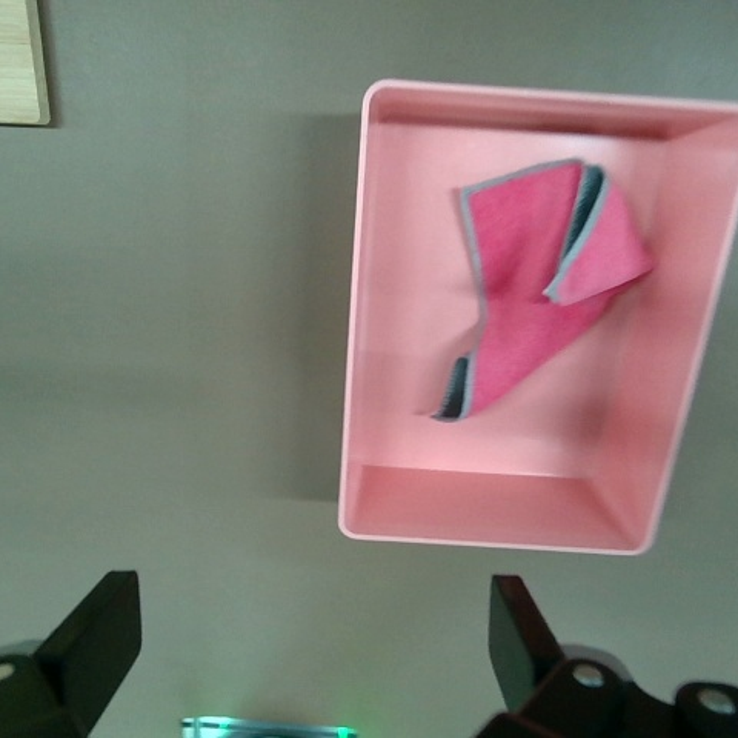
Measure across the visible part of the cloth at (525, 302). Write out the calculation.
Physical size ≈ 13.6 cm
Opposite edges: (462, 223), (562, 348)
Size in pixels = sqrt((562 - 462)^2 + (348 - 223)^2) = 160 px
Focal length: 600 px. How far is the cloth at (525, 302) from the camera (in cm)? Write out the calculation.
Distance = focal length * physical size / size in pixels = 600 * 13.6 / 160 = 51.0 cm
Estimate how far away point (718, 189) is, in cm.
38.6
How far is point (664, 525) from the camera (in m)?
0.561
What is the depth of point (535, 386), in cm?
51.9
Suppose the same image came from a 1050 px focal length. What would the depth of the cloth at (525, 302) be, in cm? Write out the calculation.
Distance = focal length * physical size / size in pixels = 1050 * 13.6 / 160 = 89.2 cm
